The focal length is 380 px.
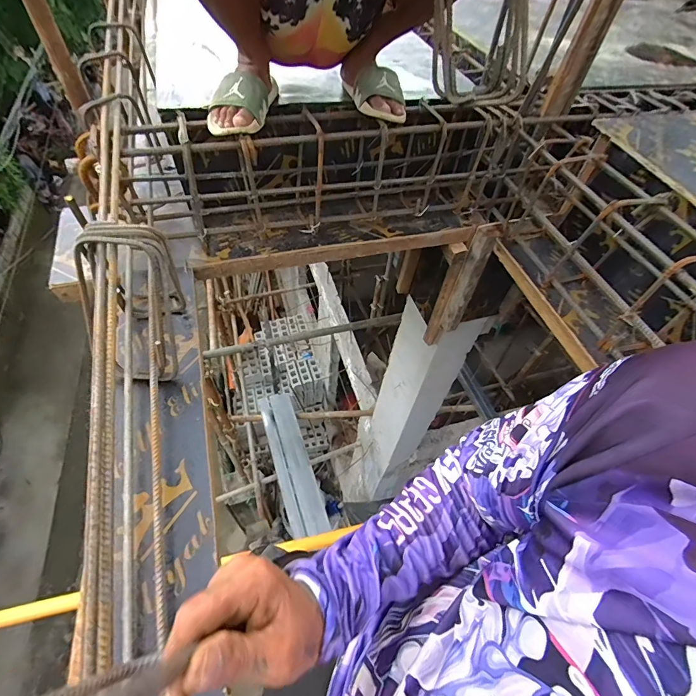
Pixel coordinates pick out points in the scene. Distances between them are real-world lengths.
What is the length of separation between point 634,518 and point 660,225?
950mm

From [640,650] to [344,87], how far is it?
1.229 meters

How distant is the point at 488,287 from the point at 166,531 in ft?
4.130

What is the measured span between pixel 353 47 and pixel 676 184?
808mm

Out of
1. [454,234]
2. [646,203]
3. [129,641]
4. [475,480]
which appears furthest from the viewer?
[454,234]

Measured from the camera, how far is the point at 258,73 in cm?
85.4

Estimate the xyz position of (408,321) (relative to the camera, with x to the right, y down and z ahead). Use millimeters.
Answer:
(307, -135, 1933)

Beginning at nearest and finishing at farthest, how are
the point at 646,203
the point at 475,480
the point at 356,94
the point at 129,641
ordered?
the point at 475,480 < the point at 129,641 < the point at 646,203 < the point at 356,94

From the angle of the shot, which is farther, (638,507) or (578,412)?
(578,412)

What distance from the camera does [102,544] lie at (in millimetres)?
399

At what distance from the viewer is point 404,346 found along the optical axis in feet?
6.647

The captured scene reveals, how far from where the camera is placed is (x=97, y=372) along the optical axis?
0.494 m

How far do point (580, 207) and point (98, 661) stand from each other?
4.296 feet

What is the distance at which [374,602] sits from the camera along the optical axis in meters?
0.283

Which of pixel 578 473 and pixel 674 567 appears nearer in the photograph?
pixel 674 567

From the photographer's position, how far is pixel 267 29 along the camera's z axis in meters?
0.795

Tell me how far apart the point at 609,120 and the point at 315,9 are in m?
0.816

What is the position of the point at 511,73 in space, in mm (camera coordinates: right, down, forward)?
(266, -447, 618)

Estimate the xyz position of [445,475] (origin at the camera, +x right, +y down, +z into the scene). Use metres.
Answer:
(0.091, 0.119, 0.352)

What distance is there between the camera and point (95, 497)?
416 mm

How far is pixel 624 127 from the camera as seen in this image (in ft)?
3.259

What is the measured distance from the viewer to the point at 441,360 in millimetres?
1861

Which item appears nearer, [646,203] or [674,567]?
[674,567]
